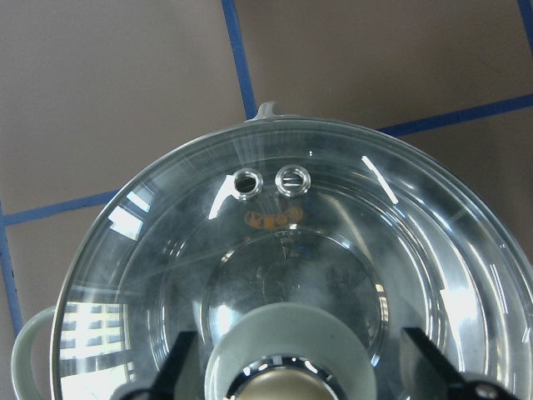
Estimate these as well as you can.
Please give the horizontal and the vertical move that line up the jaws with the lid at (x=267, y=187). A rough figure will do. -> Left by 1 cm, up by 6 cm
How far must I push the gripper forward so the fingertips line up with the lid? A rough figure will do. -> 6 cm
